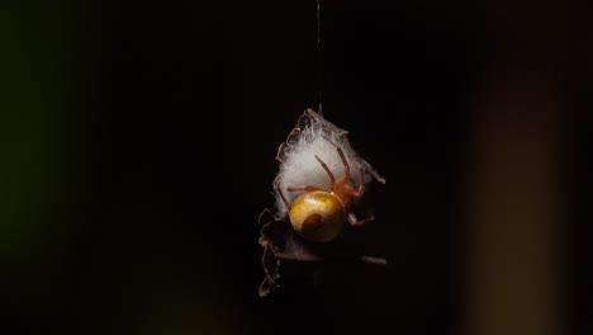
In the actual world, the orb weaver spider at (325, 204) is how far from pixel (349, 84)? Tell me briefly.
Answer: Estimated: 0.025 metres.
What's the depth to the orb weaver spider at (325, 204)? Tell me briefly.
Answer: Depth: 0.120 metres.
distance from camera to pixel (349, 84)? Answer in a sentence.
Answer: I'd estimate 0.136 metres.
In the actual world, pixel (411, 76) is how far from pixel (579, 91)? Tell me briefly.
Answer: About 0.024 metres apart.
Is the separation between pixel (411, 76) and the camera under 0.32 metres?
Answer: Yes
